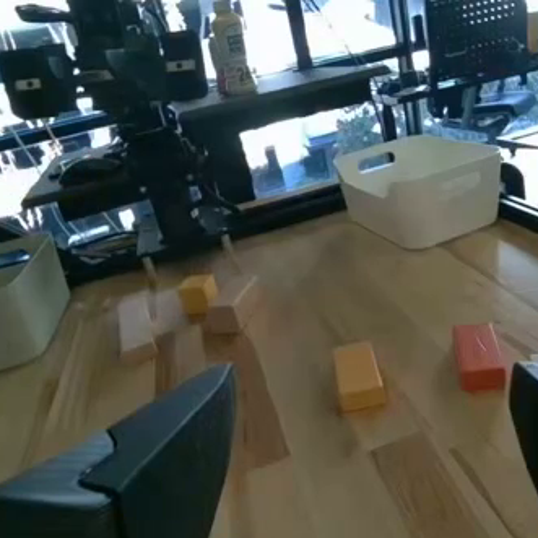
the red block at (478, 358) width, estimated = 0.03 m
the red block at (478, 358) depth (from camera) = 0.36 m
